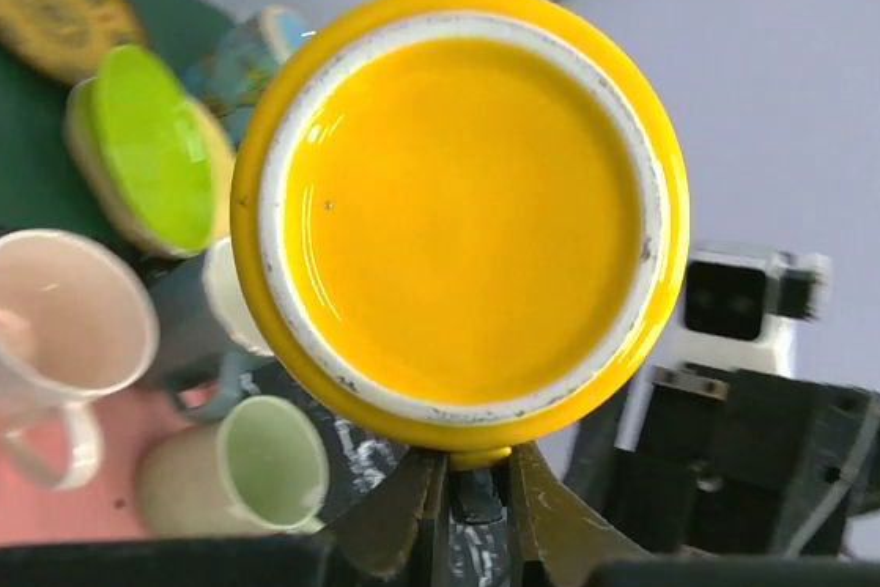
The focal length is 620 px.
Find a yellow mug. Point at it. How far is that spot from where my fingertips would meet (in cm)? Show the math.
Where the fingertips would meet: pixel (482, 441), depth ≈ 14.9 cm
Yellow mug: pixel (462, 183), depth ≈ 10.6 cm
Ahead = object depth - fingertip depth = 10.6 - 14.9 = -4.3 cm
Right of the fingertips ≈ -0.3 cm
Down from the fingertips ≈ -5.0 cm
Total distance = √(ahead² + right² + down²) = √((-4.3)² + (-0.3)² + (-5.0)²) = 6.6 cm
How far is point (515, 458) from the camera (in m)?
0.12
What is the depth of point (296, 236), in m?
0.10
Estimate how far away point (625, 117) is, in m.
0.10
